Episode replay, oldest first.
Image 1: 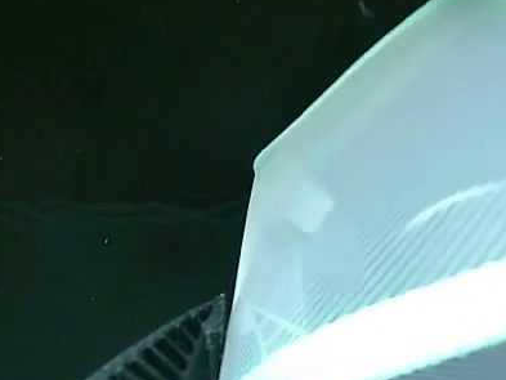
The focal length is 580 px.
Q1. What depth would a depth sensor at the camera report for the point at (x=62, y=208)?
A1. About 26 cm.

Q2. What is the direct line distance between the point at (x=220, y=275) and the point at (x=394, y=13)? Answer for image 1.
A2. Looks like 13 cm.

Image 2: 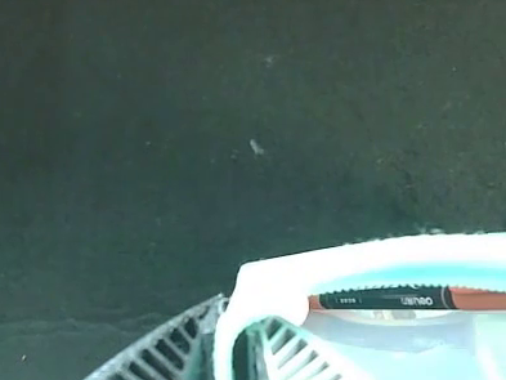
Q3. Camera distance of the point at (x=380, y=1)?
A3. Somewhere near 28 cm.

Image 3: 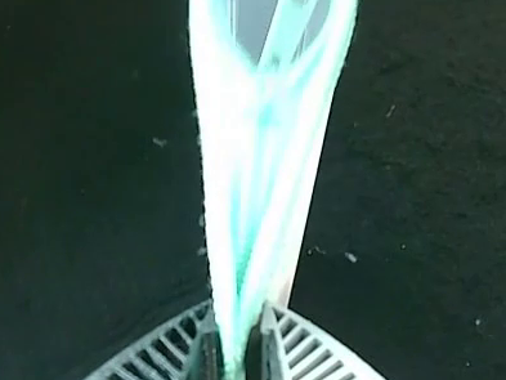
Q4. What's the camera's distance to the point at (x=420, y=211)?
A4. That's 31 cm.

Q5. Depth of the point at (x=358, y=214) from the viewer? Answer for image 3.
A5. It's roughly 32 cm from the lens.

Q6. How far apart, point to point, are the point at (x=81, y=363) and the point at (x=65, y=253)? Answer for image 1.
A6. Roughly 5 cm.

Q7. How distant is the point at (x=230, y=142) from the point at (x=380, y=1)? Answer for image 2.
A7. 10 cm

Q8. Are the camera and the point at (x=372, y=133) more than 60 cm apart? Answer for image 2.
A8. no

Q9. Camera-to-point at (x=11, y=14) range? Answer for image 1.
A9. About 25 cm from the camera.

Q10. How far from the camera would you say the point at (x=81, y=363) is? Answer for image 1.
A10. Depth: 27 cm.

